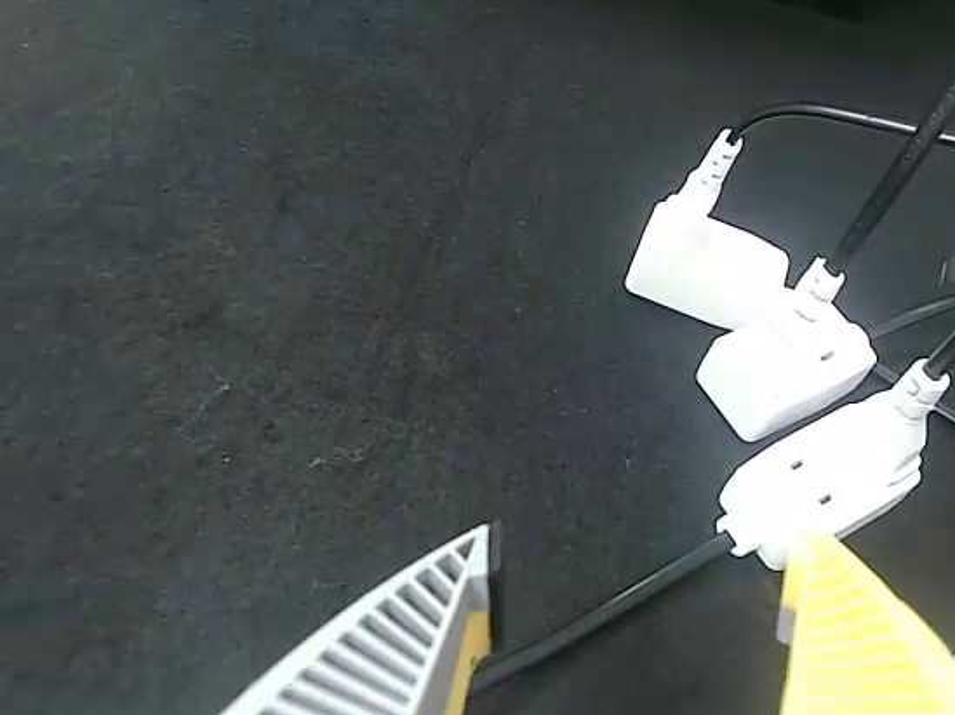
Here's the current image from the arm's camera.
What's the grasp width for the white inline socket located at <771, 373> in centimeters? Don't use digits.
three centimetres
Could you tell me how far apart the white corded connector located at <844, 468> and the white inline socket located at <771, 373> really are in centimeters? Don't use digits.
three centimetres
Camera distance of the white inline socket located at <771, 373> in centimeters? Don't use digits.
twenty-three centimetres
